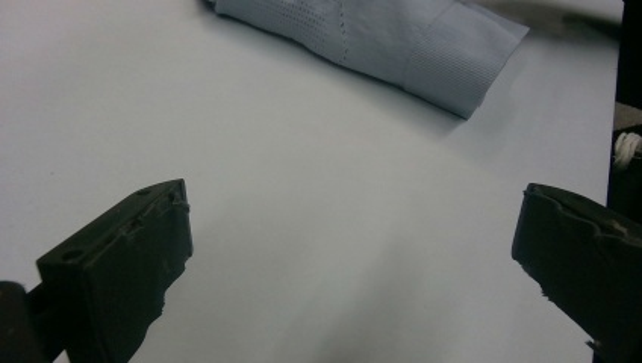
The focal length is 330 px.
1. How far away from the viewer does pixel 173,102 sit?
Approximately 9.0 in.
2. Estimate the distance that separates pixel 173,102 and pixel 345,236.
Approximately 6.0 in.
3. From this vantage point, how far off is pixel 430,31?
Approximately 8.7 in.
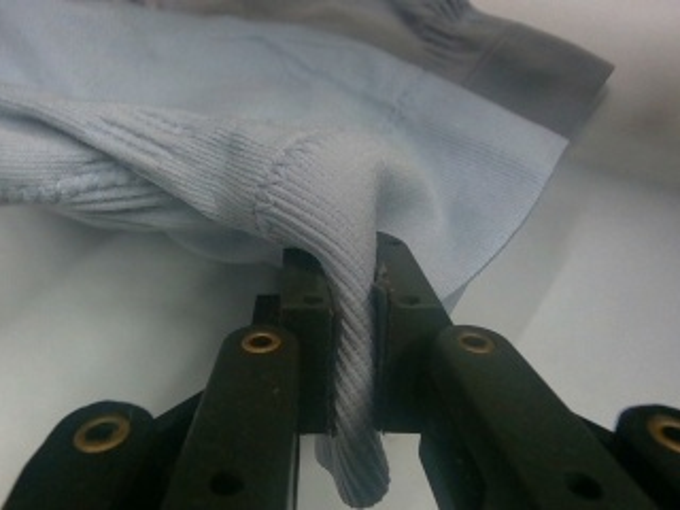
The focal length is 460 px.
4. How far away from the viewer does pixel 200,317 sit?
Approximately 7.2 in.
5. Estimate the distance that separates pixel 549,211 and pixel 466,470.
Approximately 7.1 in.
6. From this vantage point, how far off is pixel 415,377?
Approximately 3.3 in.
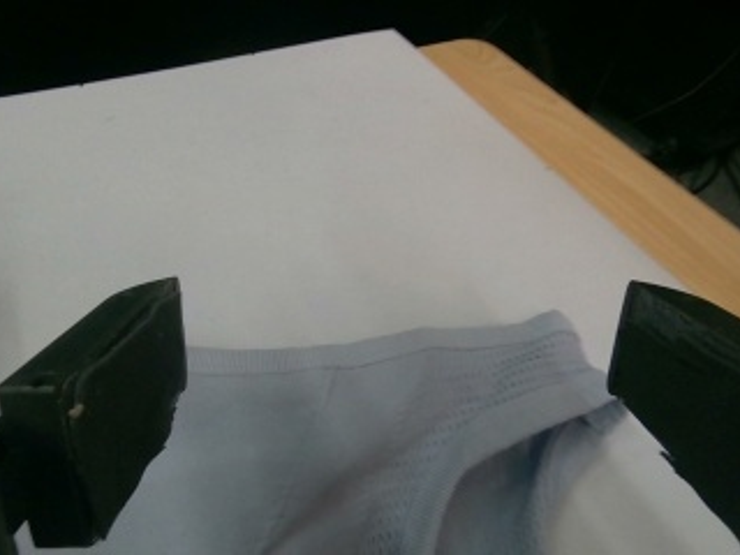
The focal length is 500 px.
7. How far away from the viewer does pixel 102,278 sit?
Approximately 9.2 in.
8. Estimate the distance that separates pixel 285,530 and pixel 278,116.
Approximately 10.2 in.
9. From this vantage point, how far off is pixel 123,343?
Approximately 2.7 in.
